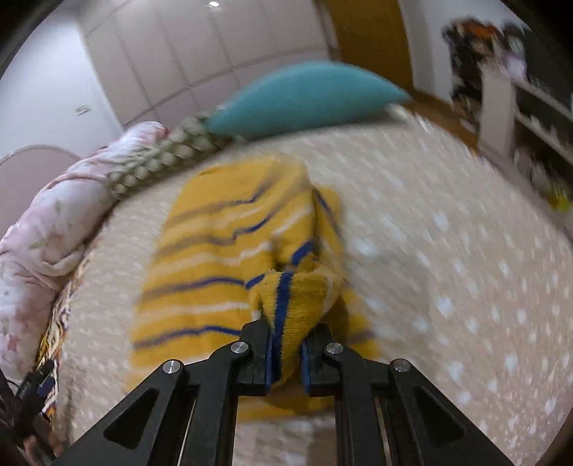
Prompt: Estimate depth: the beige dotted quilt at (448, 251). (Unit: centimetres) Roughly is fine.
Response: Roughly 17 centimetres.

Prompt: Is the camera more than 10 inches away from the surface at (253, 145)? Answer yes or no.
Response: Yes

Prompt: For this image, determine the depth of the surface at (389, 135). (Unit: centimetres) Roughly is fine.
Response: 32 centimetres, roughly.

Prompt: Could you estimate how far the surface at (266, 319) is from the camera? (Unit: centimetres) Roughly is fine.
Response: Approximately 9 centimetres.

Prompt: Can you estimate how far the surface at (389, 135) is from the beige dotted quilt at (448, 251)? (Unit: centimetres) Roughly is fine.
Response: Roughly 25 centimetres in a straight line.

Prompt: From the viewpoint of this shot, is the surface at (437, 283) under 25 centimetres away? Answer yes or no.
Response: Yes

